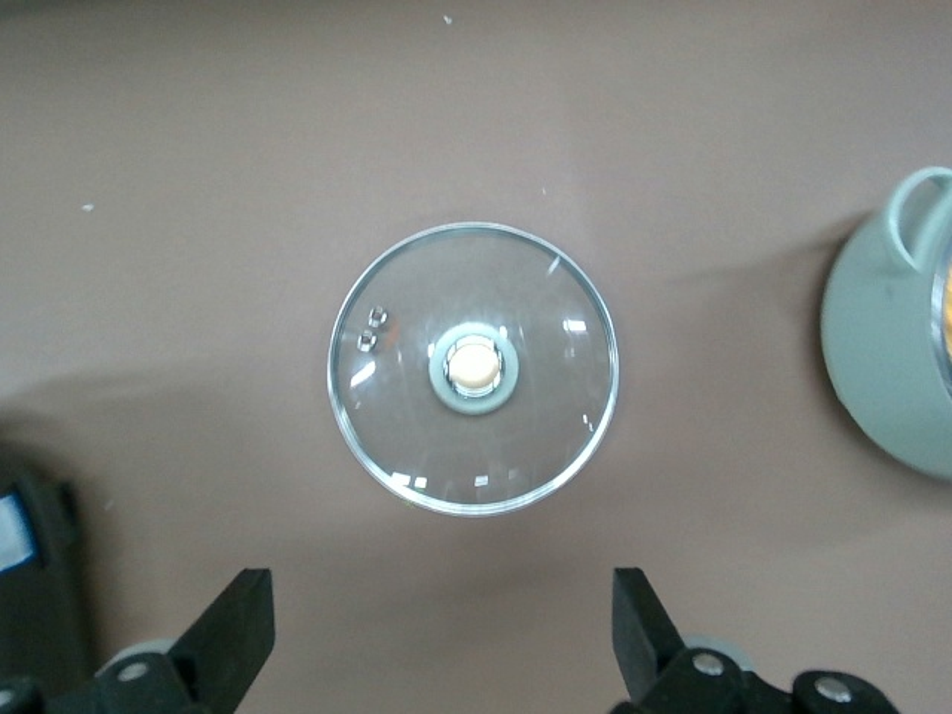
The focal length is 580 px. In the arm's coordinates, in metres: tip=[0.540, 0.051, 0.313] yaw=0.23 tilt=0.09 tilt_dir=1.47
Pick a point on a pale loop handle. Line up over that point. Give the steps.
Pale loop handle: pixel (908, 246)
Where the gripper would land: (457, 438)
Offset right in the picture ~ 0.314 m
Offset up in the picture ~ 0.137 m
Picture right, in the arm's axes = (cos(yaw), sin(yaw)) = (cos(0.23), sin(0.23)) = (0.974, 0.228)
Picture up, in the arm's axes = (-sin(yaw), cos(yaw)) = (-0.228, 0.974)
Move = offset right * picture right + offset up * picture up = 0.314 * (0.974, 0.228) + 0.137 * (-0.228, 0.974) = (0.275, 0.205) m
Target = tip + move = (0.540, 0.051) + (0.275, 0.205) = (0.815, 0.256) m
Length of the move = sqrt(0.275**2 + 0.205**2) = 0.343 m
Lined up before the move (within 0.02 m)? 0.343 >= 0.02, so no
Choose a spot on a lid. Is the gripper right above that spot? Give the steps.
Lid: pixel (473, 360)
Where the gripper would land: (457, 438)
Offset right in the picture ~ 0.014 m
Offset up in the picture ~ 0.064 m
Picture right, in the arm's axes = (cos(yaw), sin(yaw)) = (cos(0.23), sin(0.23)) = (0.974, 0.228)
Picture up, in the arm's axes = (-sin(yaw), cos(yaw)) = (-0.228, 0.974)
Move = offset right * picture right + offset up * picture up = 0.014 * (0.974, 0.228) + 0.064 * (-0.228, 0.974) = (-0.001, 0.066) m
Target = tip + move = (0.540, 0.051) + (-0.001, 0.066) = (0.539, 0.117) m
Length of the move = sqrt((-0.001)**2 + 0.066**2) = 0.066 m
Lined up (within 0.02 m)? 0.066 >= 0.02, so no
